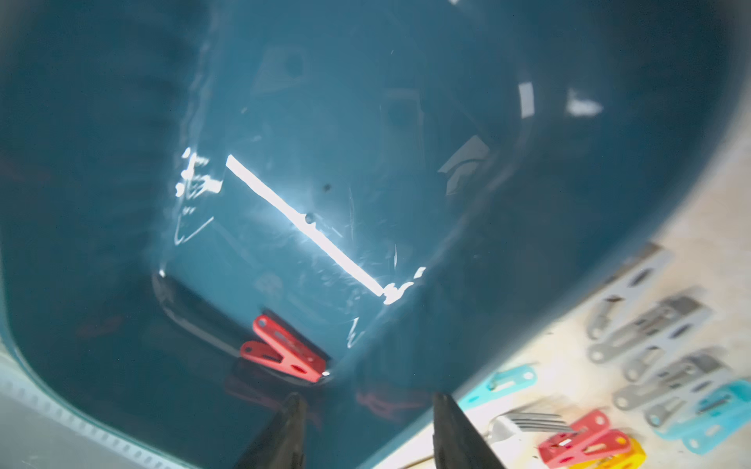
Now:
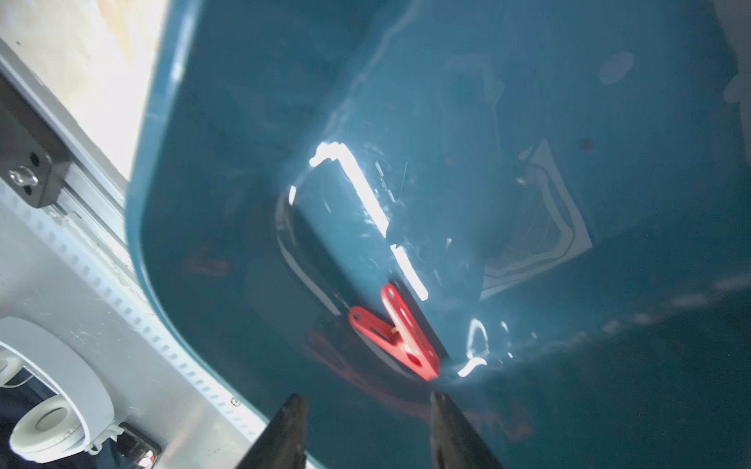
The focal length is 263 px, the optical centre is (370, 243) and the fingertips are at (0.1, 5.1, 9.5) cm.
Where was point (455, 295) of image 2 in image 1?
[324, 308]
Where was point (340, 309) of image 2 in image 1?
[238, 349]
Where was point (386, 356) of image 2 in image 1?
[281, 374]
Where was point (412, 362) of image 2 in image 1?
[298, 372]
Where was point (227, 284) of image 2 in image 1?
[125, 342]
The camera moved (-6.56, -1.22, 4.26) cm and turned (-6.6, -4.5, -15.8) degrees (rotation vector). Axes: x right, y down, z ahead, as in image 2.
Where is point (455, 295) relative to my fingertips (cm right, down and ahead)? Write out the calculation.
In image 1: (324, 308)
Lens distortion: small
Without the rotation = (324, 308) rotated by (6.6, 4.5, 15.8) degrees = (334, 265)
Parallax in x = 334 − 455 = -121 px
Pixels from centre = 334 − 370 = -36 px
Depth = (focal length × move right − pixels from centre × move ahead) ÷ parallax = (263 × (-6.56) − (-36) × 4.26) ÷ (-121) = (-1725.28 − (-153.36)) ÷ (-121) = -1571.92 ÷ (-121) = 13.0 cm
Right of the camera ≈ 4.2 cm
Down from the camera ≈ 2.4 cm
Offset = (right, down, depth) − fingertips = (4.2, 2.4, 13.0) − (0.1, 5.1, 9.5) = (4.1, -2.7, 3.5) cm
Would the fingertips close on that exact spot? no
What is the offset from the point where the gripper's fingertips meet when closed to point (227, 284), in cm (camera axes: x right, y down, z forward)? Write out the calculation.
In image 1: (125, 342)
Lens distortion: small
Without the rotation = (125, 342) rotated by (6.6, 4.5, 15.8) degrees = (153, 243)
Parallax in x = 153 − 227 = -74 px
Pixels from centre = 153 − 370 = -217 px
Depth = (focal length × move right − pixels from centre × move ahead) ÷ parallax = (263 × (-6.56) − (-217) × 4.26) ÷ (-74) = (-1725.28 − (-924.42)) ÷ (-74) = -800.86 ÷ (-74) = 10.8 cm
Right of the camera = (x − centre x) × depth ÷ focal length = (227 − 370) × 10.8 ÷ 263 = -5.9 cm
Down from the camera = (y − centre y) × depth ÷ focal length = (284 − 243) × 10.8 ÷ 263 = 1.7 cm
Offset = (right, down, depth) − fingertips = (-5.9, 1.7, 10.8) − (0.1, 5.1, 9.5) = (-6.0, -3.4, 1.3) cm
Would the fingertips close on that exact spot? no
